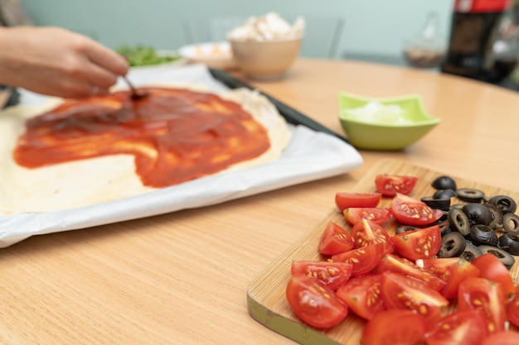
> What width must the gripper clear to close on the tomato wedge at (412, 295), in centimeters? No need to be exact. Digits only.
2
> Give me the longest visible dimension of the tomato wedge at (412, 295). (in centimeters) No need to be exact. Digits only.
4
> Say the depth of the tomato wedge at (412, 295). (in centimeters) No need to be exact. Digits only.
35
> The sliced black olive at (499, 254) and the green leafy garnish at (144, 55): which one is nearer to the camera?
sliced black olive
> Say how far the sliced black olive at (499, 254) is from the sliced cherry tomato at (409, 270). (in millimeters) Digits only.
70
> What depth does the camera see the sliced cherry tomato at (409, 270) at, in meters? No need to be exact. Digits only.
0.37
